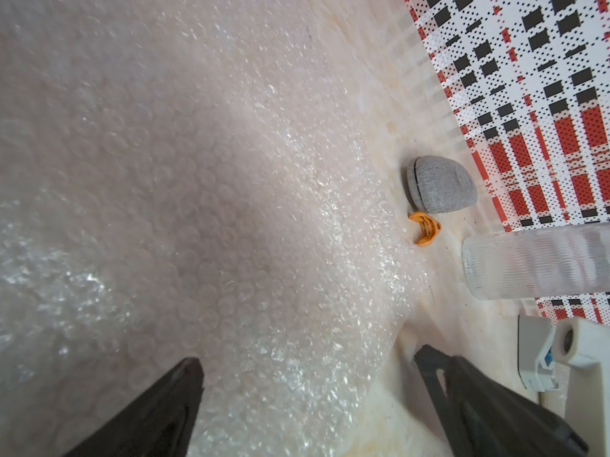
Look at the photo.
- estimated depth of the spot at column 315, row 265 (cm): 17.1
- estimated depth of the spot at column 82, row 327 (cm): 9.9
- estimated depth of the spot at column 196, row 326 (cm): 12.1
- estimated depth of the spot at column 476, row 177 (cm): 46.5
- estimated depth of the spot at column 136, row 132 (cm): 12.1
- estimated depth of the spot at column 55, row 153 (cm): 10.2
